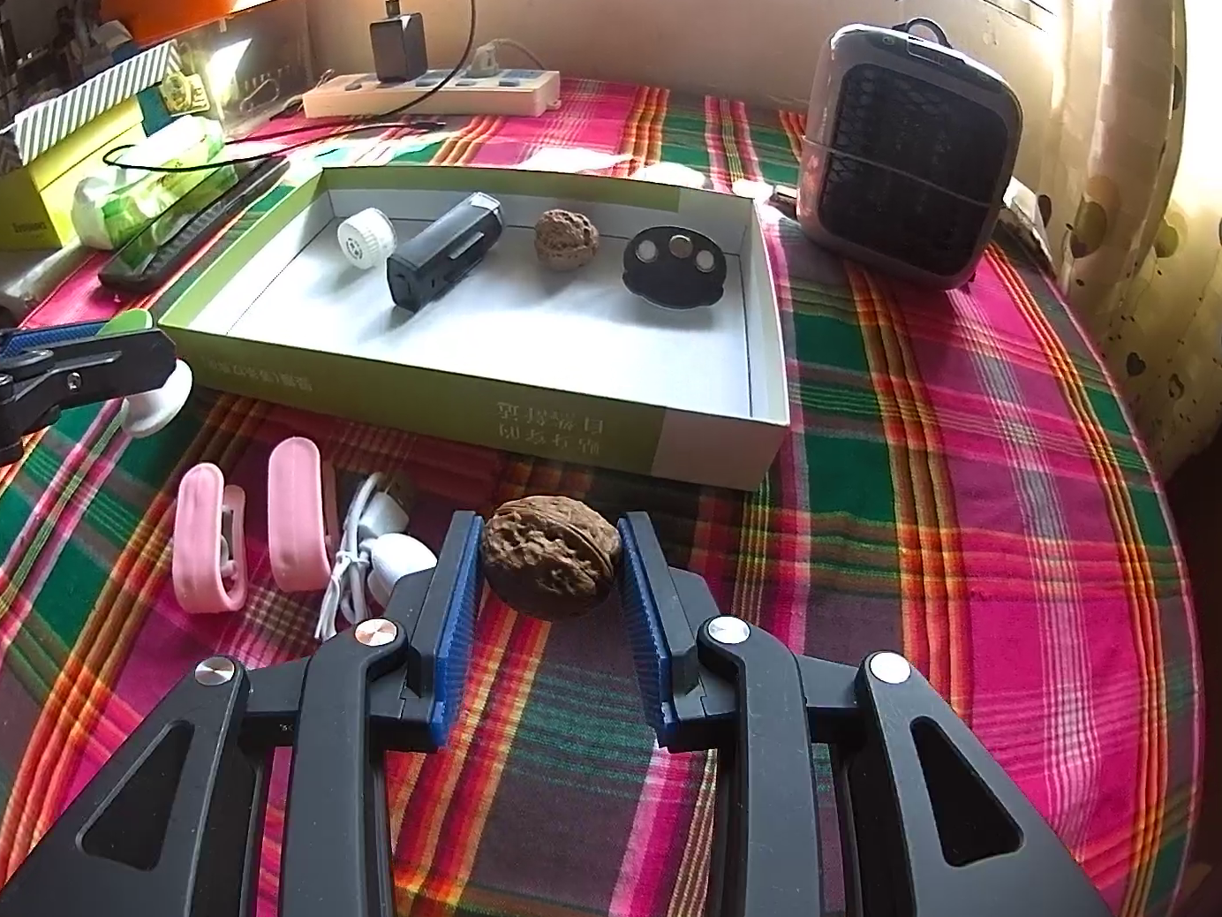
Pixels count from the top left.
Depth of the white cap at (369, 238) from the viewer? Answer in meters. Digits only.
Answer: 0.245
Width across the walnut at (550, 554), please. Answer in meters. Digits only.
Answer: 0.028
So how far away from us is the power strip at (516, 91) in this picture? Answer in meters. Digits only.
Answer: 0.407
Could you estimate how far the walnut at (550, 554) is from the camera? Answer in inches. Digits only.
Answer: 4.1
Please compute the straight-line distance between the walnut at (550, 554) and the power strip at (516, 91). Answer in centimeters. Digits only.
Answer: 41.6
